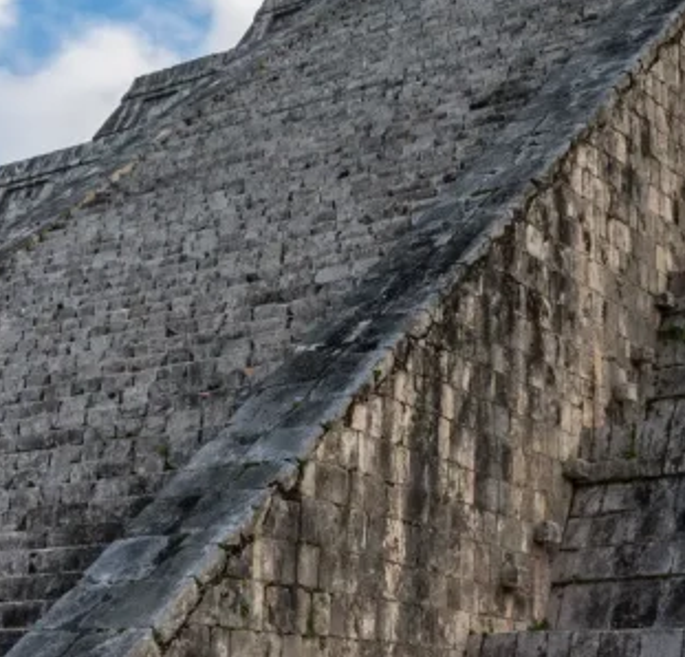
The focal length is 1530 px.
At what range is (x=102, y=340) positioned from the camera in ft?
38.0

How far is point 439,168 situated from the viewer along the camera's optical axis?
39.9 ft

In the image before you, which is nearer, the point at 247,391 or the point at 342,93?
the point at 247,391

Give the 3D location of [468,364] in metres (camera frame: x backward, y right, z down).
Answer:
(-9.61, 0.79, 0.23)

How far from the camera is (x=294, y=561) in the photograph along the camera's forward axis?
8116 mm

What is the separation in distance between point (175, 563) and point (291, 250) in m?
4.52

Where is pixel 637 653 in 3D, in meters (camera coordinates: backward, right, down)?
(-8.61, 1.67, 1.83)

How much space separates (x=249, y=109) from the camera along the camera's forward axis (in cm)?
1564

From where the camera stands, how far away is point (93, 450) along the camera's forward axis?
9927 millimetres

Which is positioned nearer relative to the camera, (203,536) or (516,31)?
(203,536)

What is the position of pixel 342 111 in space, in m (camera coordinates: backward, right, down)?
(-14.29, 0.00, -2.03)

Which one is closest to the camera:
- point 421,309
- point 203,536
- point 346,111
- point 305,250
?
point 203,536

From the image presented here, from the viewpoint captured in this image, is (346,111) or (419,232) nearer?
(419,232)

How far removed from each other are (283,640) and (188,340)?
11.4 feet

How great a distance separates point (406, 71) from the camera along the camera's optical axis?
14624mm

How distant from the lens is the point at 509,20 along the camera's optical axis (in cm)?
1489

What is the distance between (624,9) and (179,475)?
701cm

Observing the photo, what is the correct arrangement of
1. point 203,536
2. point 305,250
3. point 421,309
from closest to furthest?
point 203,536, point 421,309, point 305,250

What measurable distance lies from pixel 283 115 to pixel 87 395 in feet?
16.6

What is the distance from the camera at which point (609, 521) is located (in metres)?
10.0

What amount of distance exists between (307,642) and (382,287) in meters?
2.64

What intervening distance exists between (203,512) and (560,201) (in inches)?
157

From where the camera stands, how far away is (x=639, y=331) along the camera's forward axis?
11.2 metres
